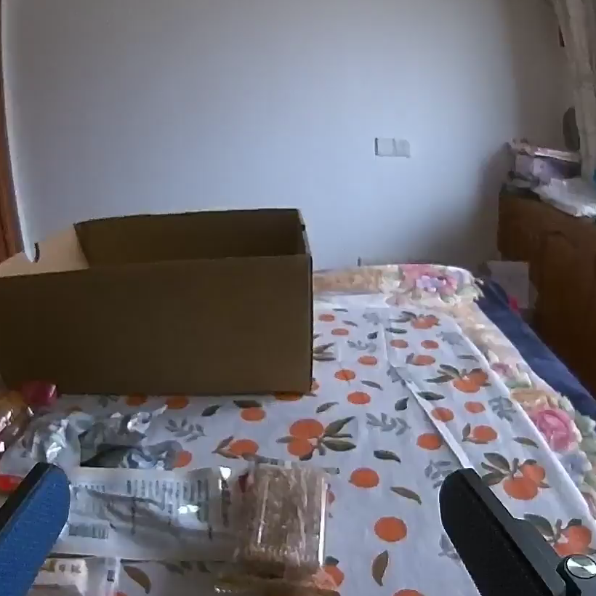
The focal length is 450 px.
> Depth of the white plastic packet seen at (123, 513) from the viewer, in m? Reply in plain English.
Measured from the camera, the white plastic packet seen at (123, 513) is 0.25 m away.
